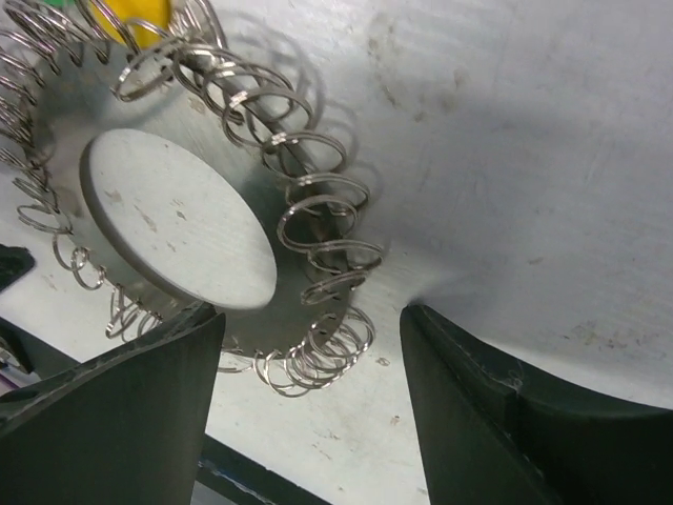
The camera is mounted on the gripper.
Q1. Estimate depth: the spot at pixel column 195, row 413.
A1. Close to 0.116 m.

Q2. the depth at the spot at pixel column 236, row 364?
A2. 0.232 m from the camera.

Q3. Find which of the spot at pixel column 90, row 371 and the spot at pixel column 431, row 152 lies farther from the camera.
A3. The spot at pixel column 431, row 152 is the more distant one.

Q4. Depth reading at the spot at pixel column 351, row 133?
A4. 0.116 m or so.

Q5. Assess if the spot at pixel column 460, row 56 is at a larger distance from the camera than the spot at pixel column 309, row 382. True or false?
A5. False

